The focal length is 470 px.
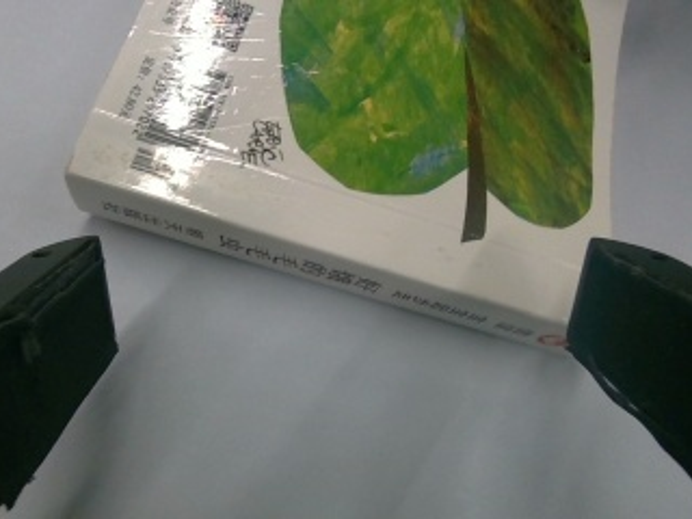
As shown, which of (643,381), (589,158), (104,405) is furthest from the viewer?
(589,158)

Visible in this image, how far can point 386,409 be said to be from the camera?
11.0cm

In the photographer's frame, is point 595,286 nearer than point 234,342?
Yes

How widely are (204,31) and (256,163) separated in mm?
36

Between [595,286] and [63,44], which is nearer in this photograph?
[595,286]

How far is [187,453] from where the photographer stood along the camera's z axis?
0.321ft

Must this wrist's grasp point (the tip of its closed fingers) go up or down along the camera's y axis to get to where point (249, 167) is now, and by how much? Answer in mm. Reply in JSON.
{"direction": "up", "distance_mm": 27}

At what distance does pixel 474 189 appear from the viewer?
4.62 inches

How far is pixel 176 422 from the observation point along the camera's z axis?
0.327 feet

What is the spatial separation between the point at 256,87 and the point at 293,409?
0.07 m

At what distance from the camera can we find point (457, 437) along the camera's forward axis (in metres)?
0.11

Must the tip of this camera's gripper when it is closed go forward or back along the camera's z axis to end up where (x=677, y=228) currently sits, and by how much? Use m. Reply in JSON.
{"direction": "forward", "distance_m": 0.034}

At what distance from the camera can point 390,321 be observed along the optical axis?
0.390 feet

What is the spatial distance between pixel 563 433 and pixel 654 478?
0.90 inches

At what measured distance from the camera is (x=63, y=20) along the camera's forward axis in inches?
5.37

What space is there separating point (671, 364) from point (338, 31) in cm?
9.5

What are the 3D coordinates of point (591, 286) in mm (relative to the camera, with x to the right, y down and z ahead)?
(40, 4, 80)

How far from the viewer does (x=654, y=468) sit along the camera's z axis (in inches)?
4.60

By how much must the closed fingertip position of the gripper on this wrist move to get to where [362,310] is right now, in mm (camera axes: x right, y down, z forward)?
(3, 5, 5)

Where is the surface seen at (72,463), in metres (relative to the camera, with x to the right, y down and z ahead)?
(-0.057, 0.042, 0.093)

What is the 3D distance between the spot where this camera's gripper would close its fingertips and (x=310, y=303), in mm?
11

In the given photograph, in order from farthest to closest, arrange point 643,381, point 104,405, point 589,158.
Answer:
point 589,158
point 104,405
point 643,381

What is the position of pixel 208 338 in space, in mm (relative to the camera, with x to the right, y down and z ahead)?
(-32, 19, 108)

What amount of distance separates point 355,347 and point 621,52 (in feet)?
0.50

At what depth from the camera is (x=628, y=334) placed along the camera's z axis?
2.91 inches

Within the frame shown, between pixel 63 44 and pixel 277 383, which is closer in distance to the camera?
pixel 277 383
